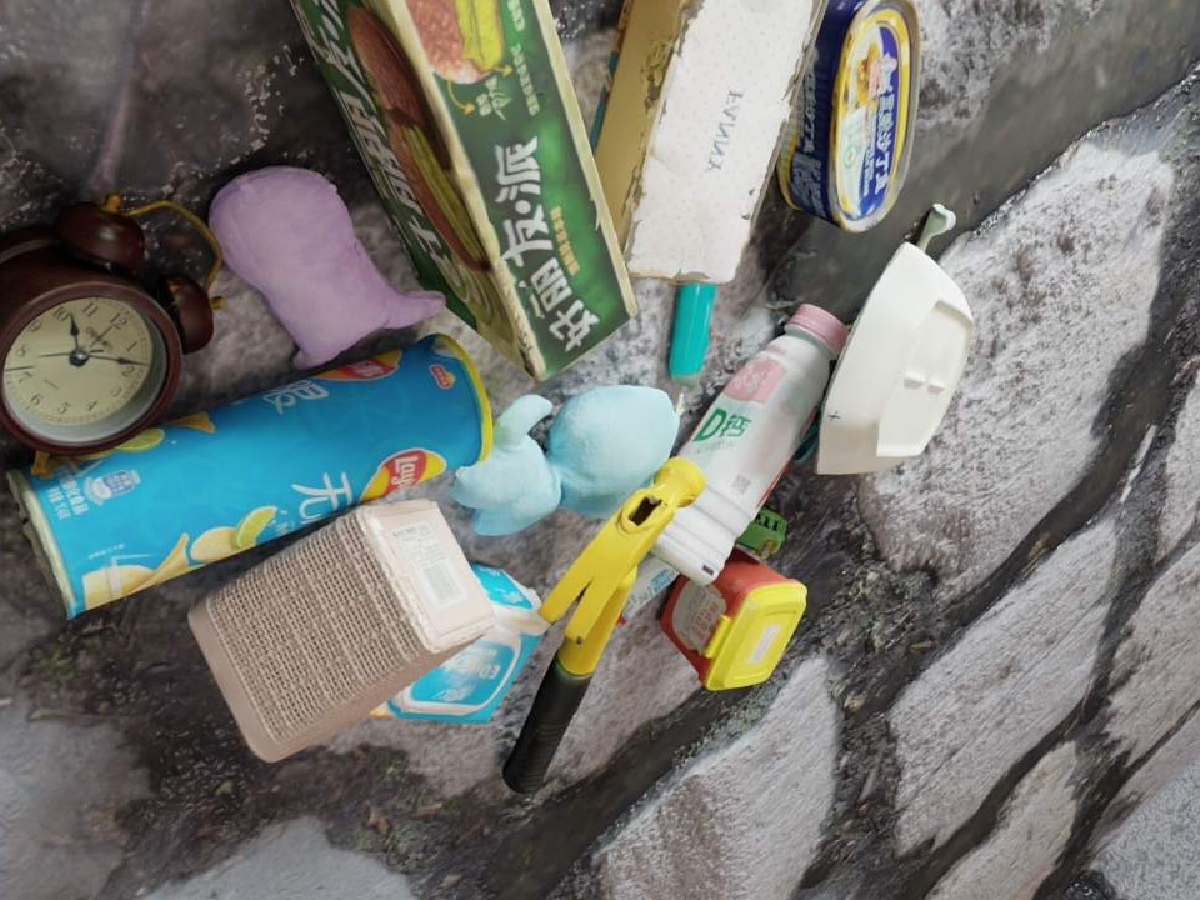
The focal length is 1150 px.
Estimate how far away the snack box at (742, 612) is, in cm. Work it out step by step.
Edge pixels: (768, 566), (703, 686)
True span ~ 10.2 cm
Span in the image = sqrt((768 - 703)**2 + (686 - 566)**2) = 136 px
Distance from the camera = focal length * true span / span in the image = 1150 * 10.2 / 136 = 86.2 cm
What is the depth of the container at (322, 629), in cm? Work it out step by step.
Edge pixels: (220, 694), (464, 555)
True span ~ 14.0 cm
Span in the image = sqrt((464 - 220)**2 + (694 - 555)**2) = 281 px
Distance from the camera = focal length * true span / span in the image = 1150 * 14.0 / 281 = 57.3 cm
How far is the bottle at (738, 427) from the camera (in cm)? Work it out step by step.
Edge pixels: (825, 310), (664, 563)
True span ~ 20.1 cm
Span in the image = sqrt((825 - 664)**2 + (563 - 310)**2) = 300 px
Distance from the camera = focal length * true span / span in the image = 1150 * 20.1 / 300 = 77.0 cm
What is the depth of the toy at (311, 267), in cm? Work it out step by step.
Edge pixels: (252, 170), (367, 336)
True span ~ 9.1 cm
Span in the image = sqrt((367 - 252)**2 + (336 - 170)**2) = 202 px
Distance from the camera = focal length * true span / span in the image = 1150 * 9.1 / 202 = 51.8 cm
